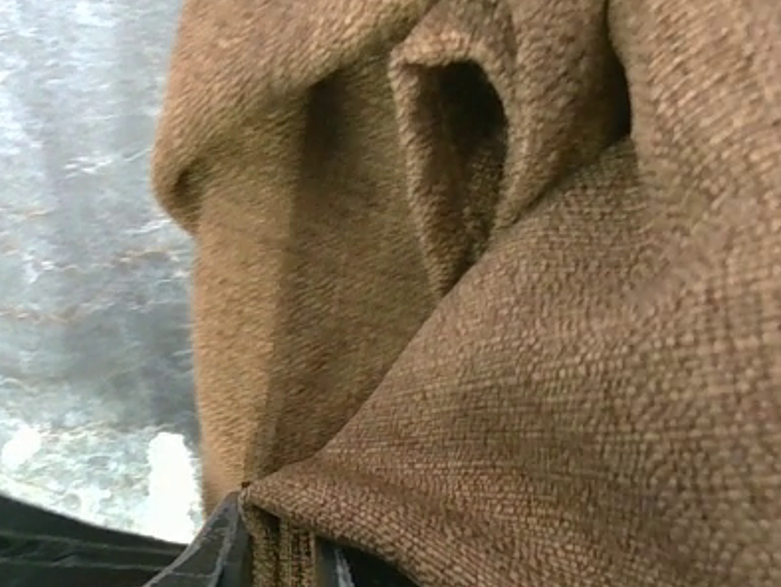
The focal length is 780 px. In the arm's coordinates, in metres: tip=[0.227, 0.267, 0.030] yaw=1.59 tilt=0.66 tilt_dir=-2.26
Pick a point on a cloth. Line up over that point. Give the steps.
Cloth: at (532, 193)
Going straight down, the gripper lands at: (331, 465)
Offset right in the image ~ 0.039 m
Offset up in the image ~ 0.064 m
Image right, in the arm's axes = (cos(yaw), sin(yaw)) = (cos(1.59), sin(1.59)) = (-0.019, 1.000)
Image up, in the arm's axes = (-sin(yaw), cos(yaw)) = (-1.000, -0.019)
Move = offset right * image right + offset up * image up = 0.039 * (-0.019, 1.000) + 0.064 * (-1.000, -0.019) = (-0.065, 0.038) m
Target = tip + move = (0.227, 0.267) + (-0.065, 0.038) = (0.162, 0.305) m
Length of the move = sqrt((-0.065)**2 + 0.038**2) = 0.075 m
Lined up to begin with (within 0.02 m)? 0.075 >= 0.02, so no
